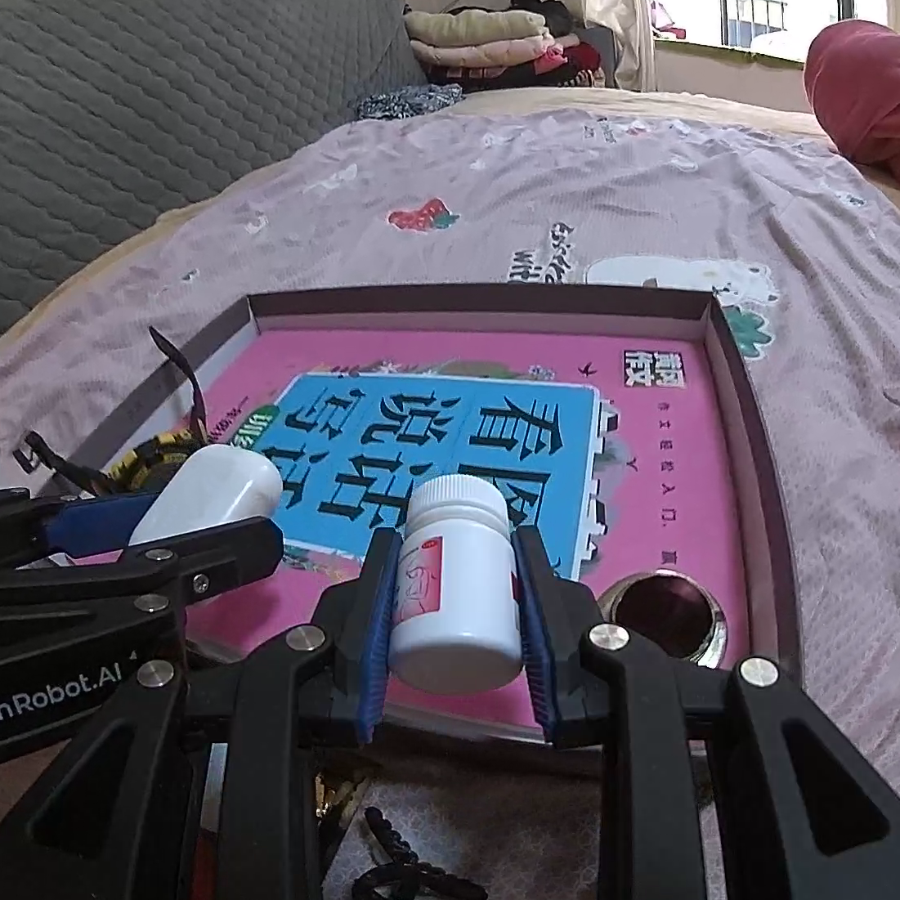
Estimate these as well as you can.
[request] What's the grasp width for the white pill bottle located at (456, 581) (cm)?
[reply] 2.4 cm
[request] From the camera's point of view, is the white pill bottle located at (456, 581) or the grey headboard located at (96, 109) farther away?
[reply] the grey headboard
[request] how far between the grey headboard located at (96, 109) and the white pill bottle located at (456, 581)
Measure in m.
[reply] 0.908 m
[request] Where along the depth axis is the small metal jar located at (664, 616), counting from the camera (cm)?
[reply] 10.8 cm
